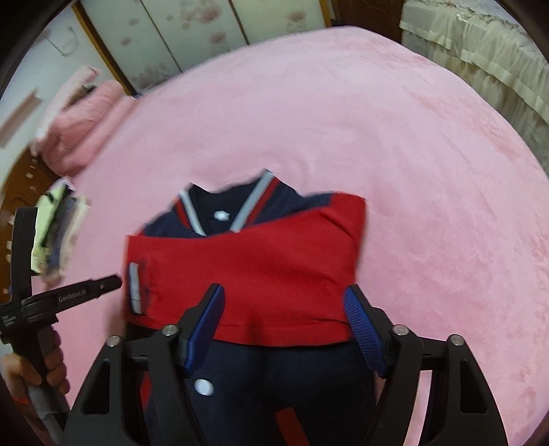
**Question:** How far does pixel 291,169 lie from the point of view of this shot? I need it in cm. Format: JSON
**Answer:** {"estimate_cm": 29.0}

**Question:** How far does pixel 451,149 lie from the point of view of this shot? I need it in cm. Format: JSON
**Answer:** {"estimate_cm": 24.8}

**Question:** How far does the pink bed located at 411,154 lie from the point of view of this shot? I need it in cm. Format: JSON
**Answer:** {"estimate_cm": 26.0}

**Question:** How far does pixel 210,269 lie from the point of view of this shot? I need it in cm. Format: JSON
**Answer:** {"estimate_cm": 20.5}

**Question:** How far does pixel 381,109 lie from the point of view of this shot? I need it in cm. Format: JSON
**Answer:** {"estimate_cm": 32.0}

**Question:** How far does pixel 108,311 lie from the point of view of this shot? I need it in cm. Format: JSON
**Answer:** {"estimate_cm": 24.7}

